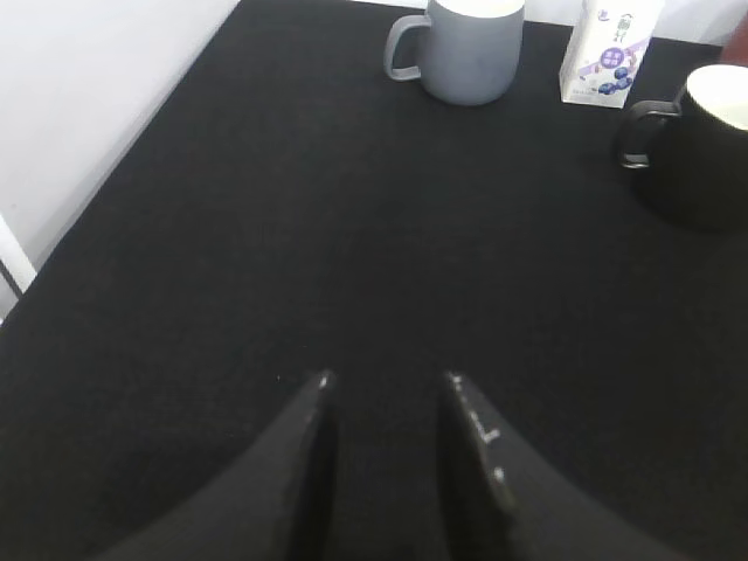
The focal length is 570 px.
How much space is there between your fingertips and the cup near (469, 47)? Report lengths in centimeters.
40.9
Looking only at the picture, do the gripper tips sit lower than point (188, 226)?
yes
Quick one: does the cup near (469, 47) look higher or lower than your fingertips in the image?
higher
